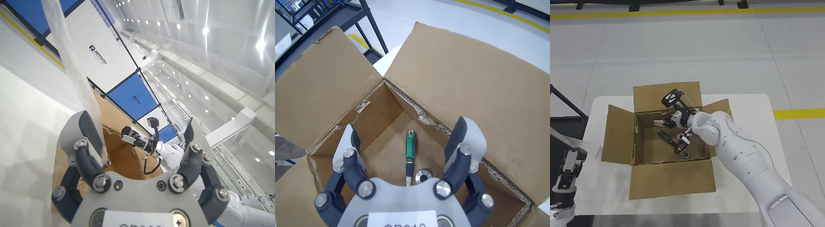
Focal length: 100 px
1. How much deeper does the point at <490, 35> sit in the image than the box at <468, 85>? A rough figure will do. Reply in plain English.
The camera's distance to the point at <490, 35> is greater than its distance to the box at <468, 85> by 95 centimetres.
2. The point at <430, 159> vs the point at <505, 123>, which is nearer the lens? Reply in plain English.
Checking the point at <430, 159> against the point at <505, 123>, the one with less depth is the point at <505, 123>.
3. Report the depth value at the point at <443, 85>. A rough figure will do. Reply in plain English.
From the lens, the point at <443, 85> is about 15 centimetres away.
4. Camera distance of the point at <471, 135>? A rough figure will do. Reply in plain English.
The camera is separated from the point at <471, 135> by 8 centimetres.
